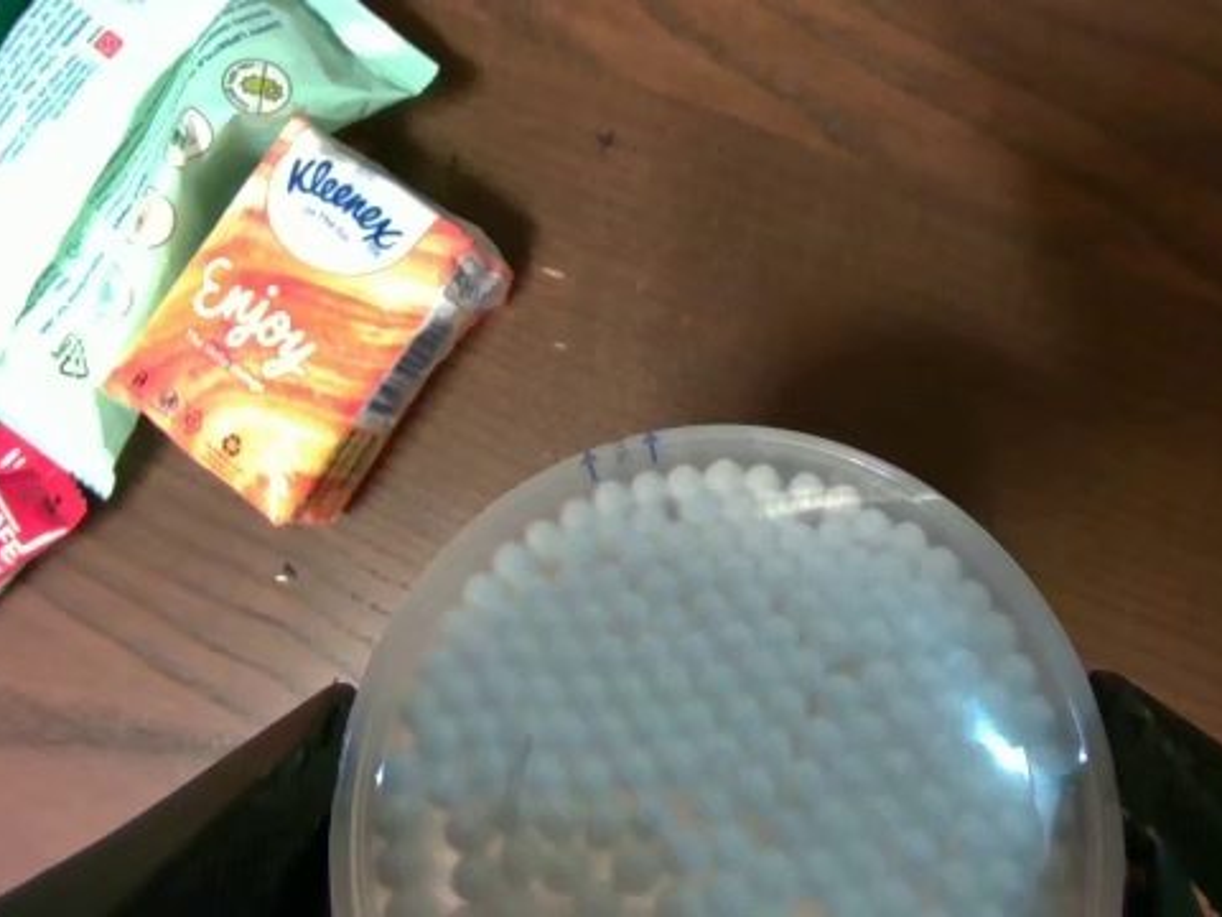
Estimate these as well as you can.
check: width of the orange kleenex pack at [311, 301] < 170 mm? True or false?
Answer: true
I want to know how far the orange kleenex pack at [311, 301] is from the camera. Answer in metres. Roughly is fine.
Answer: The orange kleenex pack at [311, 301] sits about 0.17 m away.
